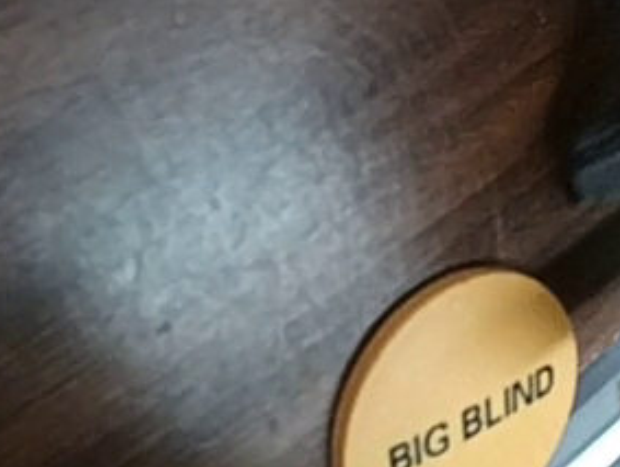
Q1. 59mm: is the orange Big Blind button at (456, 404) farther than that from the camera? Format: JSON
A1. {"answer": true}

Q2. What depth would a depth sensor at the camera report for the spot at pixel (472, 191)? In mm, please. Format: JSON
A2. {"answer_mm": 108}

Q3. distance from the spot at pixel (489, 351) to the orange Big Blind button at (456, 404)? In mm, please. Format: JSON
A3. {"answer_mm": 10}

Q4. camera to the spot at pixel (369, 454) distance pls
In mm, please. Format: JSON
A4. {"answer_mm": 105}

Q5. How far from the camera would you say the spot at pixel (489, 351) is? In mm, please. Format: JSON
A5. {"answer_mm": 113}

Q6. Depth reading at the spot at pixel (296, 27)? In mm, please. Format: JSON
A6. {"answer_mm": 89}

